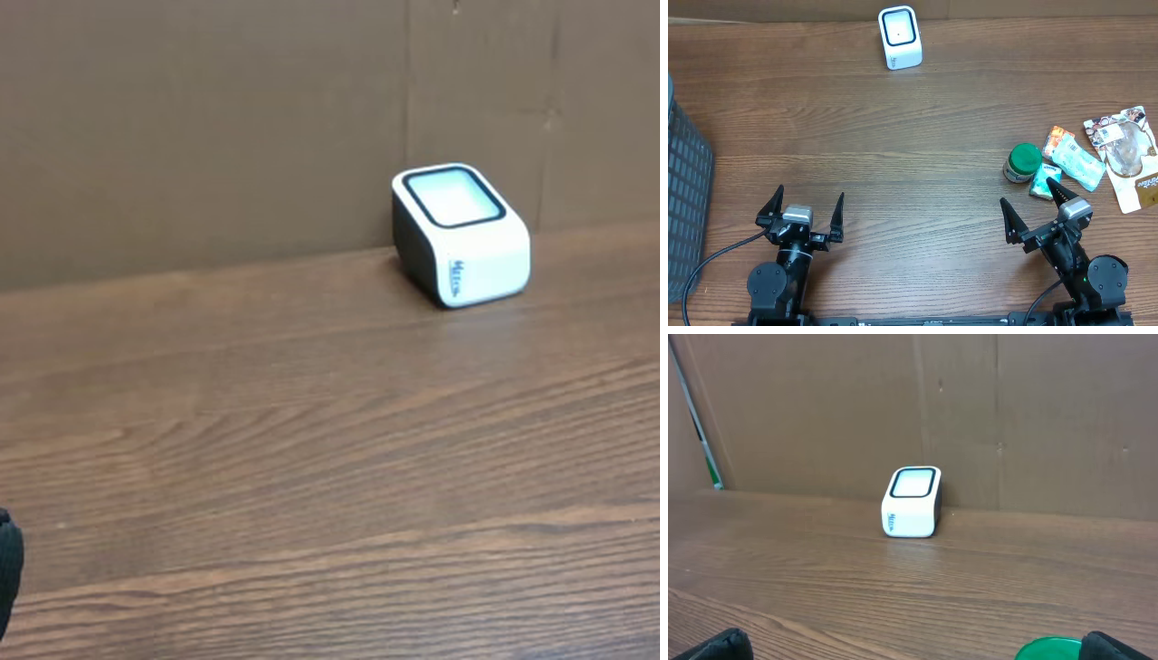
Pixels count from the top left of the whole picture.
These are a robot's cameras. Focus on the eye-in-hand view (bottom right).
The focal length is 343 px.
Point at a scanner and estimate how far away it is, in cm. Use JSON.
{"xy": [913, 500], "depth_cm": 56.4}
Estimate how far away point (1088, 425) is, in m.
0.527
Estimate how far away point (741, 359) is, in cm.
79.1
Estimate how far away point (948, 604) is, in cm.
40.8
